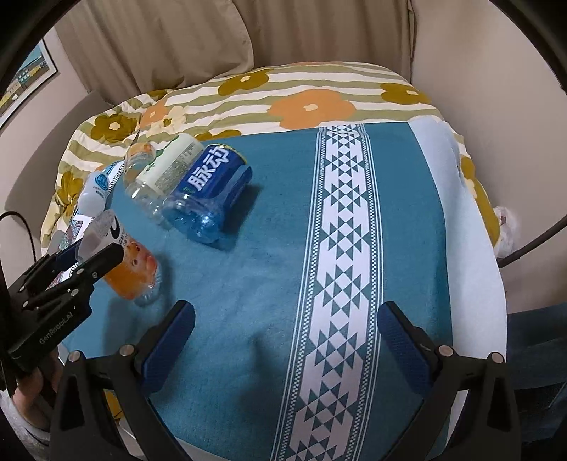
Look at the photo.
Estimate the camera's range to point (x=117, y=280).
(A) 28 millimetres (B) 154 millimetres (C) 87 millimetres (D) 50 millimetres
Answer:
(B)
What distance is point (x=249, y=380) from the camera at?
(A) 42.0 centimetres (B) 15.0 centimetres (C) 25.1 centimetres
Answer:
(B)
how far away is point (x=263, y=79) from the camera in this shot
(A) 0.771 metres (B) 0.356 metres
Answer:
(A)
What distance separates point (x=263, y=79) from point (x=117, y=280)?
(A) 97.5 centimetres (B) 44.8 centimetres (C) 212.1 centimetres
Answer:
(A)
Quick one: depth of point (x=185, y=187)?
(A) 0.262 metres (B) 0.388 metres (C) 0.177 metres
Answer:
(C)
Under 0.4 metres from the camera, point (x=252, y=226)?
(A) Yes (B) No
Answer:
(A)
